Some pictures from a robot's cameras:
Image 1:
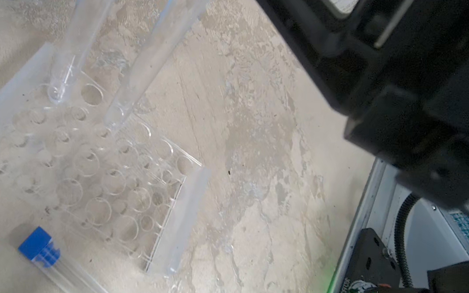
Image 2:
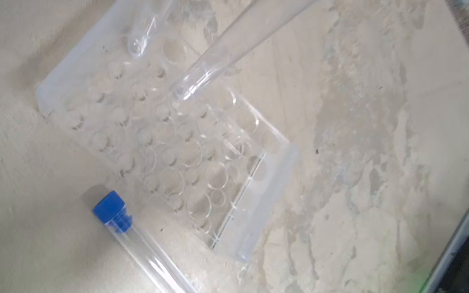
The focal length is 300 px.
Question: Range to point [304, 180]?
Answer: Approximately 9.5 inches.

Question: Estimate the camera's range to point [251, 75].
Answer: That's 9.1 inches.

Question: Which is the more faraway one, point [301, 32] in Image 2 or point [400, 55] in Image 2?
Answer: Point [400, 55] in Image 2 is farther.

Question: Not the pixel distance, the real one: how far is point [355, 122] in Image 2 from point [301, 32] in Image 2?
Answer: Estimated: 3.4 inches.

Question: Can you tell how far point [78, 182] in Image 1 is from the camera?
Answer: I'd say 7.1 inches.

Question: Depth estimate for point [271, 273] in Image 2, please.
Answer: It's about 8.3 inches away.

